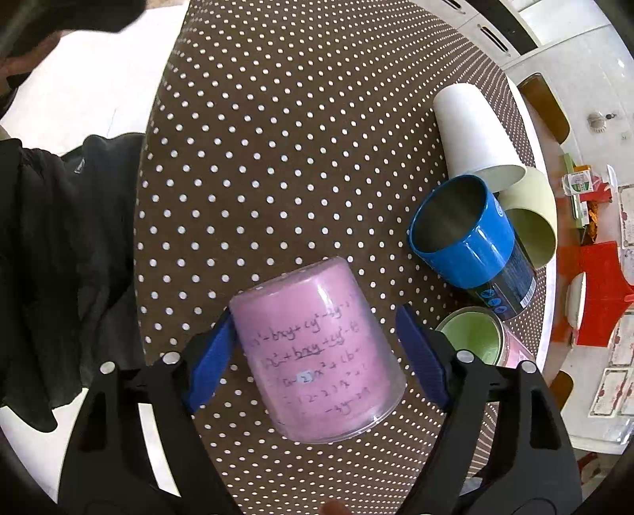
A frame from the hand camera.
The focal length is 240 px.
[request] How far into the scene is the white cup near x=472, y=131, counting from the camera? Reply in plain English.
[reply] The camera is 16.2 cm from the white cup near x=472, y=131.
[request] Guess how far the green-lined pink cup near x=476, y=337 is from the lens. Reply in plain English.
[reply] I'd estimate 16.1 cm.
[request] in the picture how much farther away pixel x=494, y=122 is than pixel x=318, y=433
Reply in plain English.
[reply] Roughly 7.4 cm farther from the camera.
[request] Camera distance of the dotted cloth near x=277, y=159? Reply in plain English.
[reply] About 15.7 cm from the camera.
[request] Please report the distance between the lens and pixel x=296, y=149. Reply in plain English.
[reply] About 16.3 cm.
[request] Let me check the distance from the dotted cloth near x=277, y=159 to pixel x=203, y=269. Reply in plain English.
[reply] It's about 8.7 cm.
